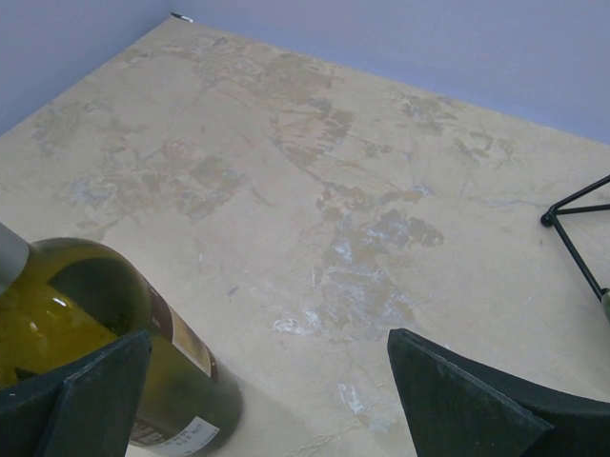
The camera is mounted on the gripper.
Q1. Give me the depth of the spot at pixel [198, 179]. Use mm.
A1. Roughly 468 mm.

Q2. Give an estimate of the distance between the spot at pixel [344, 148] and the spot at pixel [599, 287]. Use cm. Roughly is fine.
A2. About 26 cm, straight-line.

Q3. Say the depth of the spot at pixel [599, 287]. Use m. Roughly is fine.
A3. Looks like 0.32 m.

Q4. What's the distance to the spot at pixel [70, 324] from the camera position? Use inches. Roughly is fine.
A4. I'd say 6 in.

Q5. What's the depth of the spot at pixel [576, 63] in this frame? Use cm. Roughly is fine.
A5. Its depth is about 40 cm.

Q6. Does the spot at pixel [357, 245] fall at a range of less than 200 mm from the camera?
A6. no

